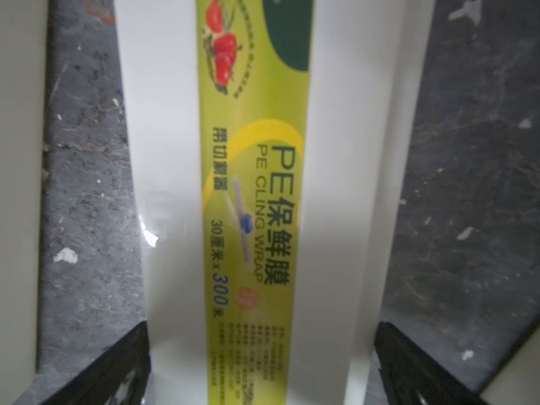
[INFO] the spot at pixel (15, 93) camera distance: 94 mm
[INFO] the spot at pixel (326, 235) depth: 68 mm
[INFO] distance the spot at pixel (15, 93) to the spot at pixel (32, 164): 27 mm
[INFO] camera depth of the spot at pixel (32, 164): 100 mm
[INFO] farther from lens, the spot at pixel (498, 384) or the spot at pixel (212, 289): the spot at pixel (498, 384)
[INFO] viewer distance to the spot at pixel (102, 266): 112 mm
